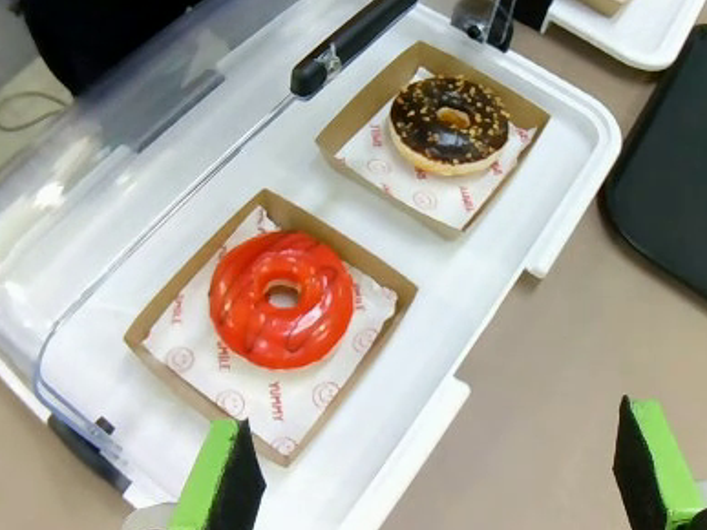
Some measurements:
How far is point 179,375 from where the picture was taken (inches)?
16.4 in
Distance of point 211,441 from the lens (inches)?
5.1 in
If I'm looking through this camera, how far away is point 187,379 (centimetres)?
41.4 cm
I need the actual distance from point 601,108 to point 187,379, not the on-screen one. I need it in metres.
0.394 m
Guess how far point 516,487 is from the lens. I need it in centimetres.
40.1 cm
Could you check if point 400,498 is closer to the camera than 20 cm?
no
